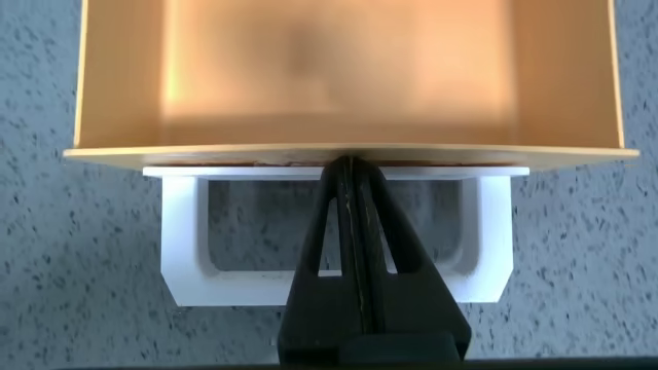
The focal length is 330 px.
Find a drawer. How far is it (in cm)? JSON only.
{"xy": [245, 82], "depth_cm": 15.4}
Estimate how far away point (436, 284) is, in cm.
7.6
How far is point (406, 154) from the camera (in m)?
0.111
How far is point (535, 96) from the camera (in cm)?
14.9
